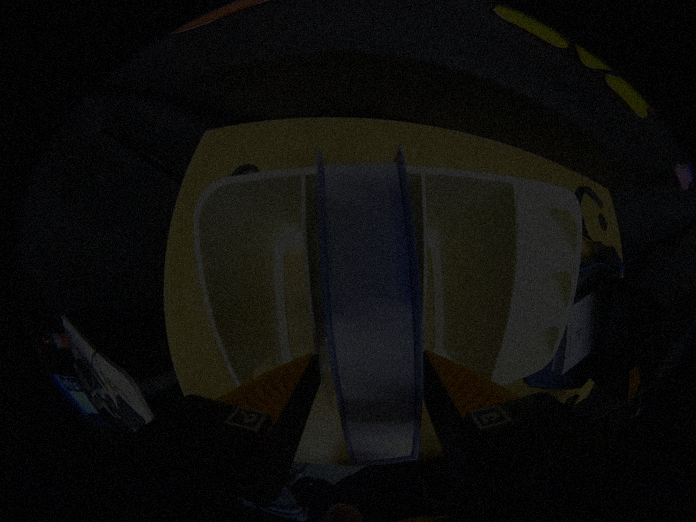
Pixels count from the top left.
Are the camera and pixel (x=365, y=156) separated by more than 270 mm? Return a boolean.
True

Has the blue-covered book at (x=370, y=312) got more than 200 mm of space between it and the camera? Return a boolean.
False

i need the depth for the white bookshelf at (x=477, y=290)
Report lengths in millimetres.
211

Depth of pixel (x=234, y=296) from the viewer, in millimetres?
193

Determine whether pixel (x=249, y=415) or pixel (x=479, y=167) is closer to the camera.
pixel (x=249, y=415)

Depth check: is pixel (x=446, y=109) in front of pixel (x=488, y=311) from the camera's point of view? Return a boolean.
False

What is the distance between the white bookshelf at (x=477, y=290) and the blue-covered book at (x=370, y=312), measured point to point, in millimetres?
157

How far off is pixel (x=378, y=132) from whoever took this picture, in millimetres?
347

